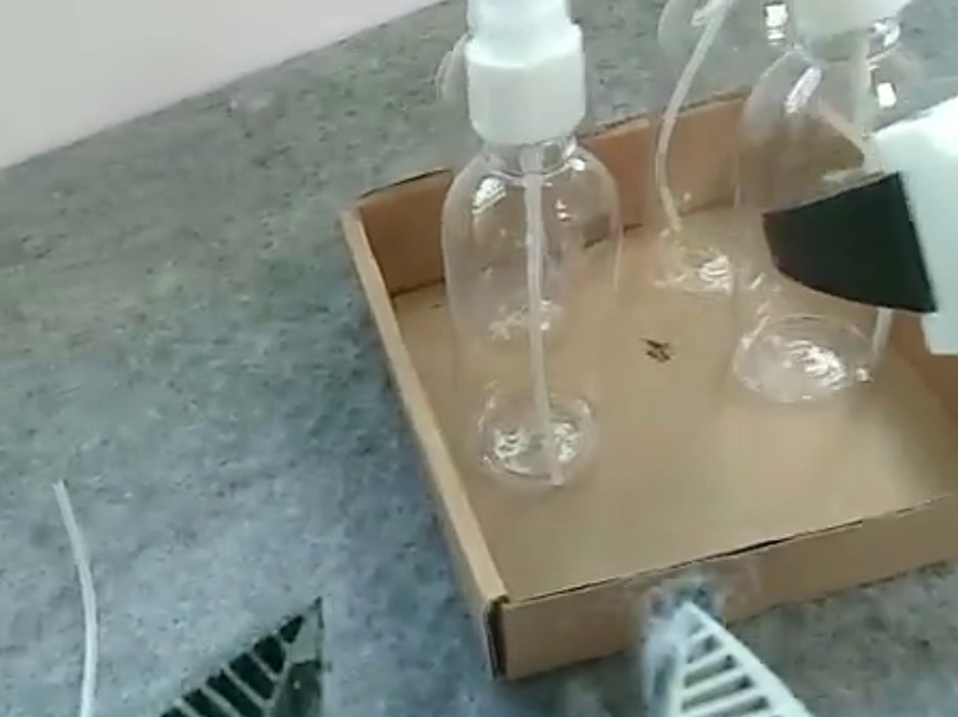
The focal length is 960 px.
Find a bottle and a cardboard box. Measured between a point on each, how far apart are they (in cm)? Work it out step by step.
Bottle: at (529, 215), depth ≈ 21.1 cm
Cardboard box: at (793, 503), depth ≈ 25.8 cm
Gap across the image ≈ 10.2 cm
Depth gap = 25.8 - 21.1 = 4.7 cm
Straight-line distance = √(gap across the image² + depth gap²) = √(10.2² + 4.7²) = 11.2 cm
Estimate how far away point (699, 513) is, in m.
0.261
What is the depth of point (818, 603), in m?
0.242
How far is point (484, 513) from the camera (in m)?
0.272
